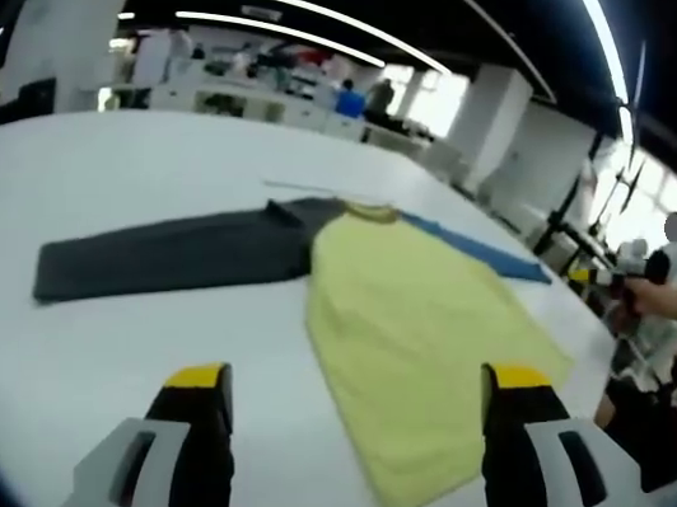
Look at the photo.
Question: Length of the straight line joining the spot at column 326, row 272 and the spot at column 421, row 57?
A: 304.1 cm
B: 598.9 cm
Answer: B: 598.9 cm

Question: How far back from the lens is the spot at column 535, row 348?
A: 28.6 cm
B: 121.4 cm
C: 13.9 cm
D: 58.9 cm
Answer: A: 28.6 cm

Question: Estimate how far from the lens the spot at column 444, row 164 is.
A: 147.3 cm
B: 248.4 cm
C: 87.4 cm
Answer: B: 248.4 cm

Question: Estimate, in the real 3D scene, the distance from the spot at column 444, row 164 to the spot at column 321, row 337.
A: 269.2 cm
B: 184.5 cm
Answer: A: 269.2 cm

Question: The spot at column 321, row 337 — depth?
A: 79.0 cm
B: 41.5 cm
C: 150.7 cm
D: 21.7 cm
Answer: D: 21.7 cm

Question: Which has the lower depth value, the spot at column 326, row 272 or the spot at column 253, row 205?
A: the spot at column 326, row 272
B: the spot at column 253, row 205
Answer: A: the spot at column 326, row 272

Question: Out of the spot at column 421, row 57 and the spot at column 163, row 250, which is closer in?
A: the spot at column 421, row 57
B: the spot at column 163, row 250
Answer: B: the spot at column 163, row 250

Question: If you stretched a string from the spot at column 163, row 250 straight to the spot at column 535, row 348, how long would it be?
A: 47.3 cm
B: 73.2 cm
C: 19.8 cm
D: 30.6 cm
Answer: A: 47.3 cm

